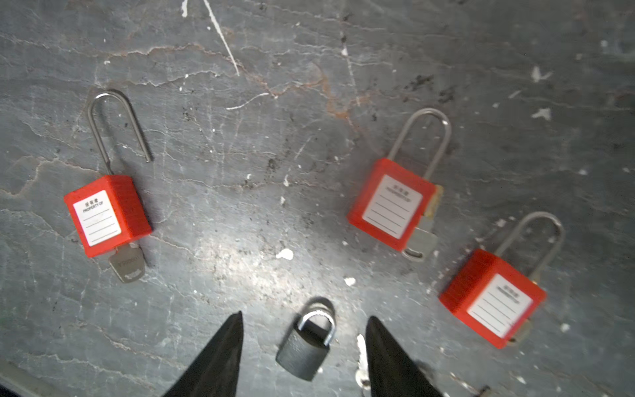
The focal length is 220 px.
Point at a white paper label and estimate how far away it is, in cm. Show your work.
Location: (96, 214)
Opposite edges: (89, 197), (105, 239)
Span in pixels = √((105 − 89)² + (239 − 197)²) = 45 px
True span ≈ 3.0 cm
Depth = focal length × true span ÷ span in pixels = 220 × 3.0 ÷ 45 = 14.7 cm
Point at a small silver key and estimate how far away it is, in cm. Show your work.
Location: (126, 261)
Opposite edges: (120, 246), (137, 279)
Span in pixels = √((137 − 120)² + (279 − 246)²) = 37 px
True span ≈ 2.6 cm
Depth = focal length × true span ÷ span in pixels = 220 × 2.6 ÷ 37 = 15.5 cm
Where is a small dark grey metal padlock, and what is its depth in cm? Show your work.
Location: (303, 352)
Opposite edges: (291, 331), (328, 352)
Span in pixels = √((328 − 291)² + (352 − 331)²) = 43 px
True span ≈ 3.1 cm
Depth = focal length × true span ÷ span in pixels = 220 × 3.1 ÷ 43 = 15.9 cm
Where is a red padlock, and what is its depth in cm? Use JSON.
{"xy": [492, 298], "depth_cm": 14.2}
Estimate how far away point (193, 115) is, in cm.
16.7
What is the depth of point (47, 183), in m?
0.181
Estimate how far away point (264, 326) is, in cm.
17.6
